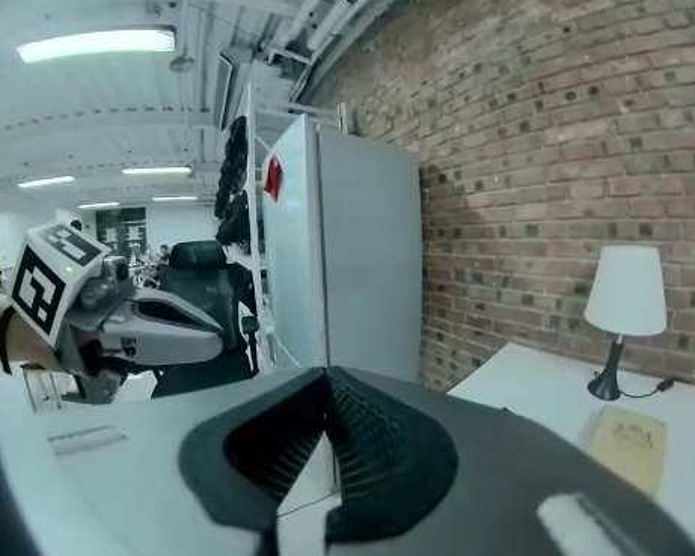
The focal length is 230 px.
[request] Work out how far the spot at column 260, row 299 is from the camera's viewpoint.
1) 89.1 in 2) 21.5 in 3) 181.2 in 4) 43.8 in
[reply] 4) 43.8 in
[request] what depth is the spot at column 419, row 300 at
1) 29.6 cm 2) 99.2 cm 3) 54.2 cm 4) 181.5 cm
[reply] 2) 99.2 cm
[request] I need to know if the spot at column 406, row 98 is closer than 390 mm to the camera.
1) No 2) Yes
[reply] 1) No
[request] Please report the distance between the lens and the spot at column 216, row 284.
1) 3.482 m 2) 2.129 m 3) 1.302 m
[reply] 3) 1.302 m
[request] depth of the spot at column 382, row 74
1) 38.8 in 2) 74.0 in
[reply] 1) 38.8 in
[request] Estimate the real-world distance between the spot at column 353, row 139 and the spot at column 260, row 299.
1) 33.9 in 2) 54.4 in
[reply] 1) 33.9 in
